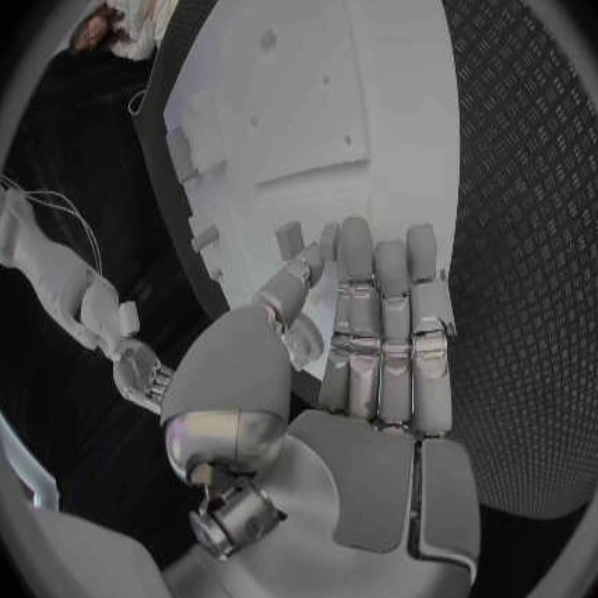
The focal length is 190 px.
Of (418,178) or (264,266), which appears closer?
(418,178)

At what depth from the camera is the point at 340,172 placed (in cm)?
11.2

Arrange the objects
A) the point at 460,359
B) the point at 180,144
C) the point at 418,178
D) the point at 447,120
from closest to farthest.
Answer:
the point at 447,120 < the point at 418,178 < the point at 460,359 < the point at 180,144

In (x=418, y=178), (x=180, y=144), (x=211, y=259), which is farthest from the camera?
(x=211, y=259)

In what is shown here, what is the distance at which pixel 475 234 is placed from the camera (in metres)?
0.08

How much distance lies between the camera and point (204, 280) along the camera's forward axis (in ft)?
1.53

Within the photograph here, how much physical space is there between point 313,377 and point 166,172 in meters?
0.47

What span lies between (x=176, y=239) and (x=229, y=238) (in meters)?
0.40

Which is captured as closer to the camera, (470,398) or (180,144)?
(470,398)

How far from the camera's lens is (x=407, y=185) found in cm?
8.9

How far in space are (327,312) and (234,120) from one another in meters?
0.18

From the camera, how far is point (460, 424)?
0.434 ft

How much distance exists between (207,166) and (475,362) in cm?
29.1

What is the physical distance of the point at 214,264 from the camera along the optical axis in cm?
30.7

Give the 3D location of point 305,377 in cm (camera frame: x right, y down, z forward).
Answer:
(1.1, 11.2, 32.4)

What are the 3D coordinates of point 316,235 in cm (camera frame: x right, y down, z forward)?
(1.3, -3.9, 14.0)

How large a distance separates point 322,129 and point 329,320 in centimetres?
14.1

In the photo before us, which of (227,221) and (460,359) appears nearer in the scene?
(460,359)

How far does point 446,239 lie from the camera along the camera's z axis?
87 mm

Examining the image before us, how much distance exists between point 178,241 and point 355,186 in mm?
565

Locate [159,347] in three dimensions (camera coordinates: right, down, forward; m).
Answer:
(-0.969, 0.260, 1.100)

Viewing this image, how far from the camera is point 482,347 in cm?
9.5

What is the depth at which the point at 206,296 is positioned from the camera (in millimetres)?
548
